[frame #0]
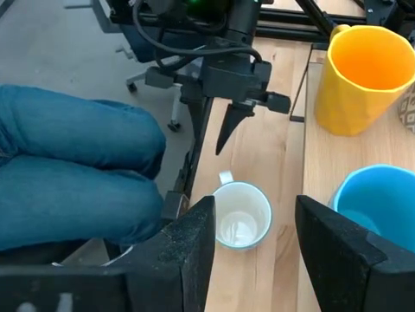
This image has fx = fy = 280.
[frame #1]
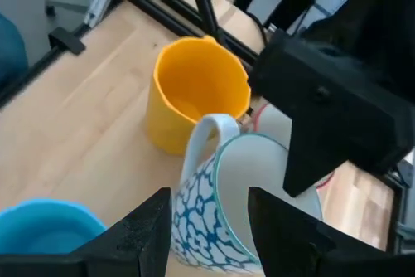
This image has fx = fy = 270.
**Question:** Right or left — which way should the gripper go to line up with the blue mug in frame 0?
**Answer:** right

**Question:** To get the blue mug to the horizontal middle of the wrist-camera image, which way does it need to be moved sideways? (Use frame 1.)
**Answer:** right

